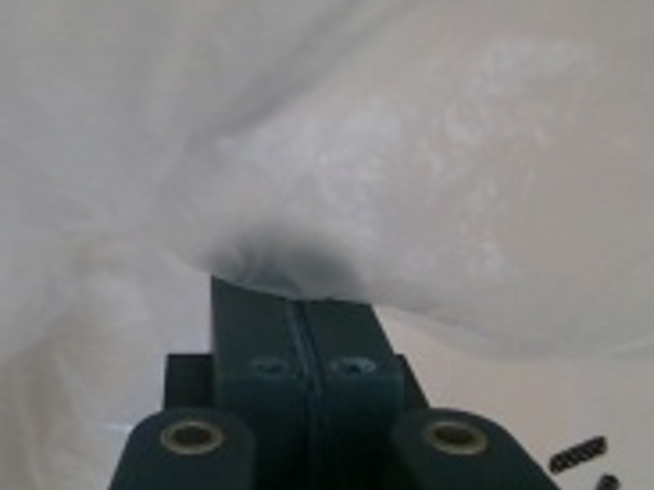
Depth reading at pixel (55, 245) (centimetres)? 19.0cm.
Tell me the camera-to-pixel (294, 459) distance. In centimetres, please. 8.1cm.
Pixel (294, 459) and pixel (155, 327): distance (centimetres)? 12.2cm.
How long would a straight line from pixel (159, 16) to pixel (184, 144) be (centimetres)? 3.5cm.
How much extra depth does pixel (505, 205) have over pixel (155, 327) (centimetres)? 3.9cm.
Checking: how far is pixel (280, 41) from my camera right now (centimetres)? 21.7cm.
